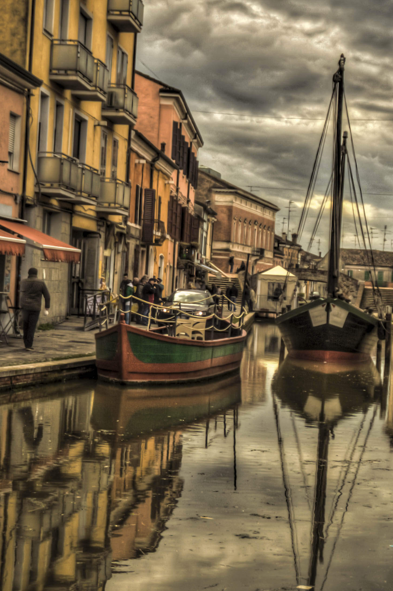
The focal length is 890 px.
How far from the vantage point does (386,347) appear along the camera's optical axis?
32103mm

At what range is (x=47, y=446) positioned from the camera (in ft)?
32.6

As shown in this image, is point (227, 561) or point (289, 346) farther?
point (289, 346)

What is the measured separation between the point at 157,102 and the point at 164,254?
821 centimetres

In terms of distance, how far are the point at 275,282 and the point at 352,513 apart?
47.5 m

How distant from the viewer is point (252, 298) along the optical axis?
55792 mm

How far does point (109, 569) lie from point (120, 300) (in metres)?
15.3

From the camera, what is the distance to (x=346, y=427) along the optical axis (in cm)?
1253

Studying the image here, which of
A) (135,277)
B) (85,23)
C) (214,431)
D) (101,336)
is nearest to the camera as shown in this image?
(214,431)

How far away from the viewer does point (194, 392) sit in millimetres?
16374

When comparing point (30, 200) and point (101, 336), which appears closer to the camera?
point (101, 336)

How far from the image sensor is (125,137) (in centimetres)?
3495

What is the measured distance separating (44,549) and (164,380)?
35.5ft

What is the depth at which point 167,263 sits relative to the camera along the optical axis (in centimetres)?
5009

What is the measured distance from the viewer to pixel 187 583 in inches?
216

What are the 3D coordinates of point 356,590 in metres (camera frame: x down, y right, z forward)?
(1.83, 0.99, 5.47)

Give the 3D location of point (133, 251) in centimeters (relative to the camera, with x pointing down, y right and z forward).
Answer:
(-196, -283, 3984)

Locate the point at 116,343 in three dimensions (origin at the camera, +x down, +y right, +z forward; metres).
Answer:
(0.87, -1.43, 15.95)

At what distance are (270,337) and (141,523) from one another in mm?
30517

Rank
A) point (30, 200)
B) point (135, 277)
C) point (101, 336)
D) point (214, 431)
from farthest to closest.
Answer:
point (135, 277) → point (30, 200) → point (101, 336) → point (214, 431)

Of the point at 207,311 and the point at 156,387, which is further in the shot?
the point at 207,311

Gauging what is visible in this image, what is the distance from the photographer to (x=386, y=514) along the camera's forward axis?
24.5 ft

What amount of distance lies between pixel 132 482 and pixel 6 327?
13.4 m
